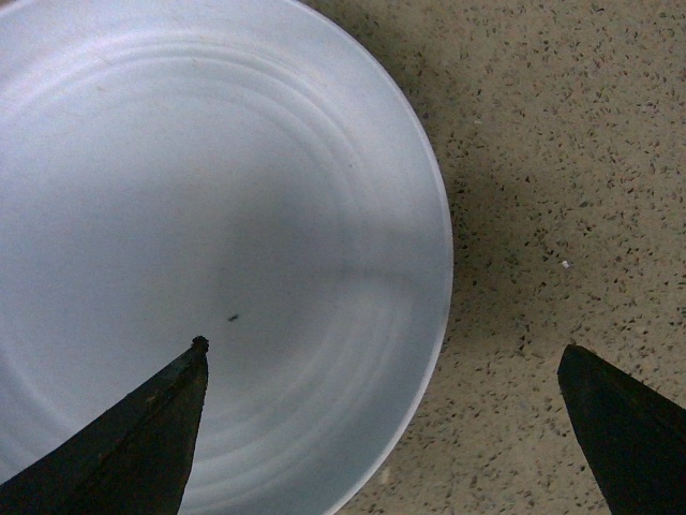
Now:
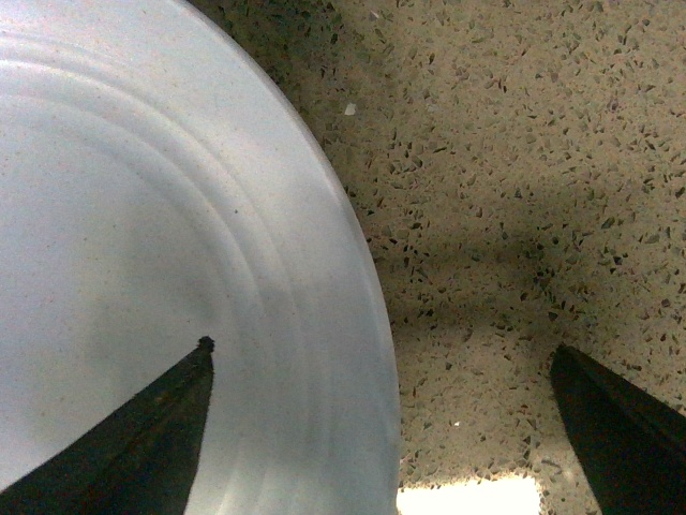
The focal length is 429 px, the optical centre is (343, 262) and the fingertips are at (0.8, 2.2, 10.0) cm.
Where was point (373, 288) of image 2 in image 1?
[447, 225]
